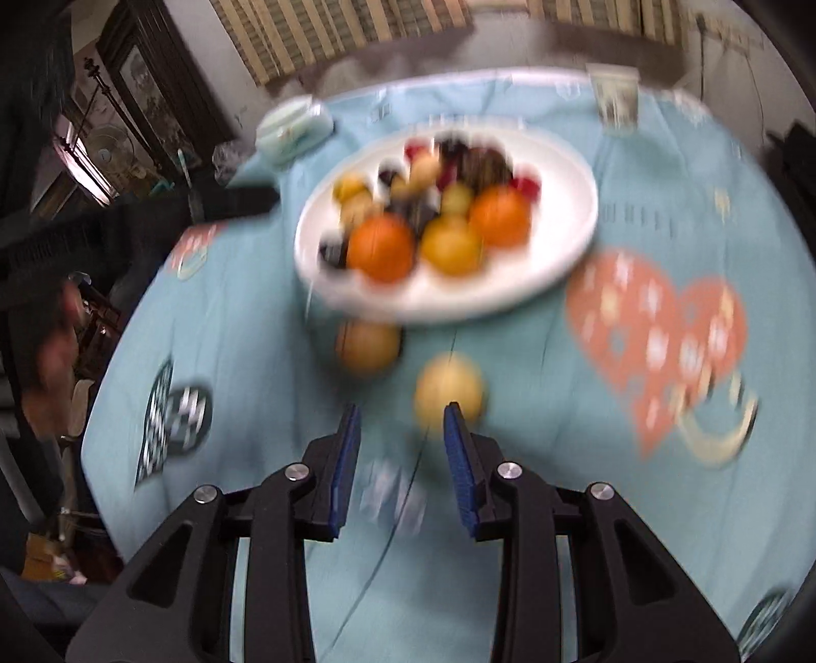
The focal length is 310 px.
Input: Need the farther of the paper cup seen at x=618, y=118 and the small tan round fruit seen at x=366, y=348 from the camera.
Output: The paper cup
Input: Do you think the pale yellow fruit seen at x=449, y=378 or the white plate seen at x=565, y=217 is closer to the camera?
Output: The pale yellow fruit
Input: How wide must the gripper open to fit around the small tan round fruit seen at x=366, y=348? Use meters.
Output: 0.039 meters
